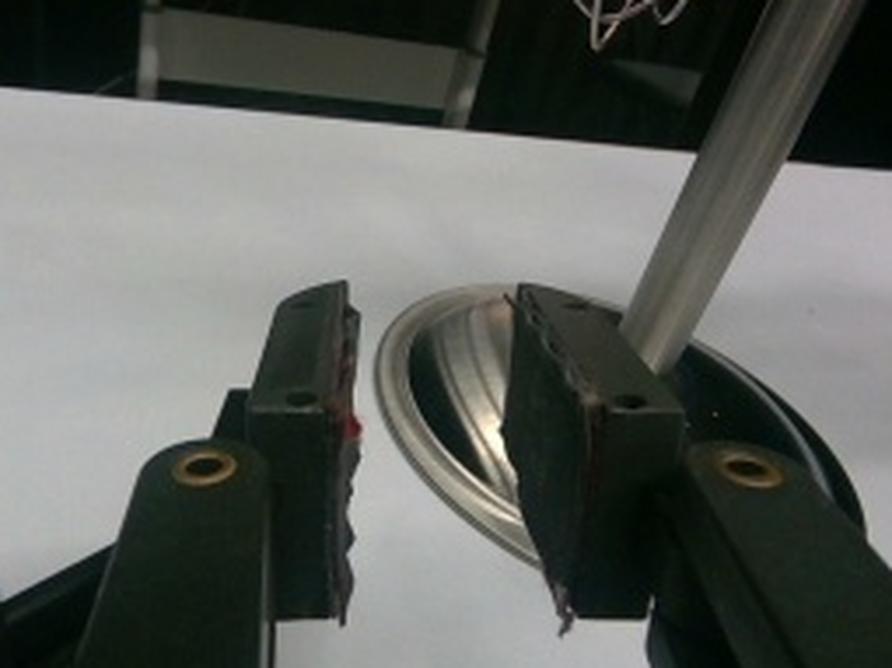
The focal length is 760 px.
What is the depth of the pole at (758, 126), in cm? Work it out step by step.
Actual span ≈ 1.8 cm
Endpoints: (722, 108), (791, 143)
Apparent span = √((791 - 722)² + (143 - 108)²) = 77 px
Depth = focal length · actual span / apparent span = 760 · 1.8 / 77 = 17.8 cm
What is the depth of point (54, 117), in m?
0.344
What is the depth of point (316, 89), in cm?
168.1
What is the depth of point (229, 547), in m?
0.061
